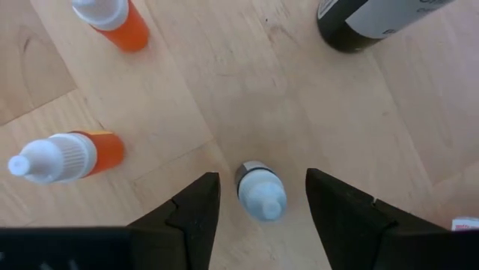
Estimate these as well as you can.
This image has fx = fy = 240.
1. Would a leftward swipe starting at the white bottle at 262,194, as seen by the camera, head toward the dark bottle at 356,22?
no
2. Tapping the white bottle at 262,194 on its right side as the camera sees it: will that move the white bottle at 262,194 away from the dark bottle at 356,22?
yes
